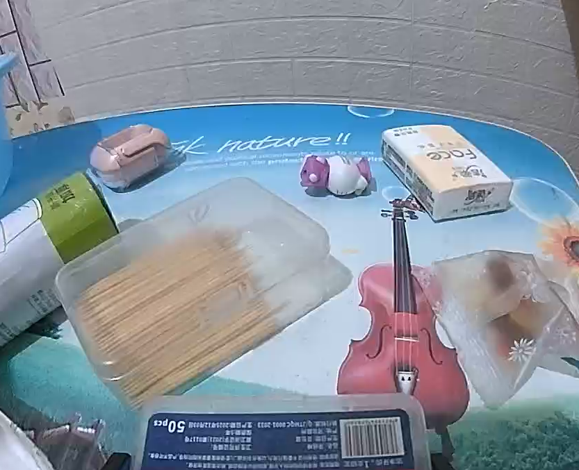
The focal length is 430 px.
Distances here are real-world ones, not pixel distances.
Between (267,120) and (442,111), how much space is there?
512 mm

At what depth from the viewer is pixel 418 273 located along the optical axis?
176mm

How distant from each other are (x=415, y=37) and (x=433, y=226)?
558 millimetres

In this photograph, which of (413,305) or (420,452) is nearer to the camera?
(420,452)

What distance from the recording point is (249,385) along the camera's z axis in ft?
0.453

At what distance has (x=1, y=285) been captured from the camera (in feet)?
0.461

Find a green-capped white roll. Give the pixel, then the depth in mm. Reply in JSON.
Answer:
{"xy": [12, 278], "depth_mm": 143}

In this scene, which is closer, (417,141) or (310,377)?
(310,377)

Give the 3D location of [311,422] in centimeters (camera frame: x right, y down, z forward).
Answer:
(0.6, 4.7, 10.0)

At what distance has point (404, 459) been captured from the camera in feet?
0.298

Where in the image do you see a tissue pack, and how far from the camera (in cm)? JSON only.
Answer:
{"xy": [445, 179], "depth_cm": 19.5}

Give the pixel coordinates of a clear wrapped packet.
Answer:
[518,319]

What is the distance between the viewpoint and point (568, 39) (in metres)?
0.540

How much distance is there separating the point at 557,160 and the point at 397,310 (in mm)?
199

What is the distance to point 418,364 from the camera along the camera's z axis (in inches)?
5.53

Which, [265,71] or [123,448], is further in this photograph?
[265,71]

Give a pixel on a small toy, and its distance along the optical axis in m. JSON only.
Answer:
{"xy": [337, 175], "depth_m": 0.211}

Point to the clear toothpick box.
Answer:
[200, 290]

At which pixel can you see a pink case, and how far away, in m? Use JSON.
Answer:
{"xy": [130, 153], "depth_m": 0.233}

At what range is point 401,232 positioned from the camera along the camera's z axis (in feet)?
0.646

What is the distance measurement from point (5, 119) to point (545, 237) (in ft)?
1.176

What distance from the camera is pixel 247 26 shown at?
0.677 m

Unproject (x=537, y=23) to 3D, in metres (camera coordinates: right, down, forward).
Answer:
(0.389, -0.372, 0.544)
